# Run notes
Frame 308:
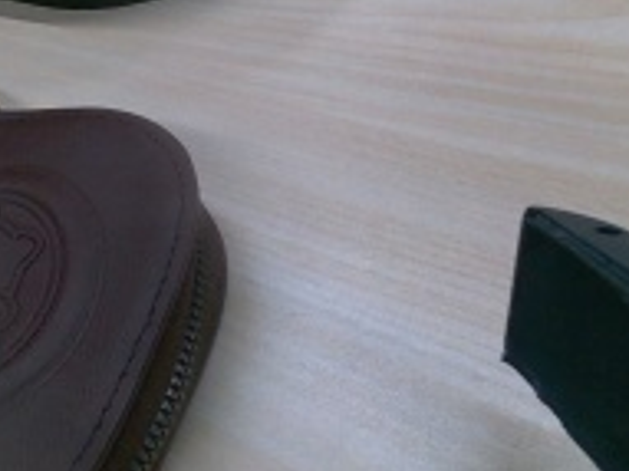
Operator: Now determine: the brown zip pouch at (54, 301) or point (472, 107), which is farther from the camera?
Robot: point (472, 107)
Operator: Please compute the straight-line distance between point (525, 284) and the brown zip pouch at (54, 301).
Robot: roughly 3.4 in
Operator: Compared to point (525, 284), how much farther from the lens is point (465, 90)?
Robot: roughly 3.1 in
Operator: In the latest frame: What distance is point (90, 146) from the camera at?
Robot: roughly 6.1 in
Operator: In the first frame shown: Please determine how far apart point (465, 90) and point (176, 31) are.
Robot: roughly 3.4 in
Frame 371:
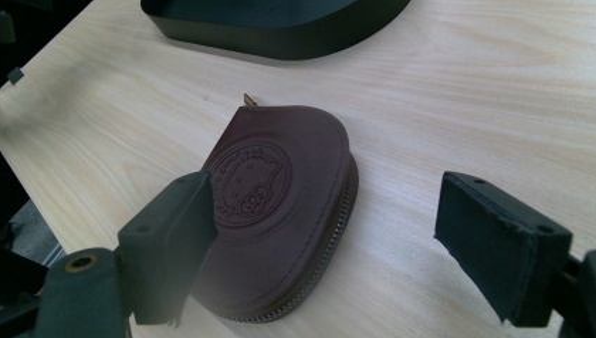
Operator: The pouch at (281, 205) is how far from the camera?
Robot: roughly 5.6 in
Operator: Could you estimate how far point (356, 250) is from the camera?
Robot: roughly 5.8 in
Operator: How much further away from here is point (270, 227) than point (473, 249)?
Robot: roughly 2.2 in
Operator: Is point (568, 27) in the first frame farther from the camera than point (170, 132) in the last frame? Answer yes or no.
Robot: no
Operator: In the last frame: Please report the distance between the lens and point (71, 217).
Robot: roughly 9.3 in
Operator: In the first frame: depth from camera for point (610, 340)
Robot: roughly 3.3 in
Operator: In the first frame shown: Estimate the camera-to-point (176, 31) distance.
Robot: roughly 8.2 in
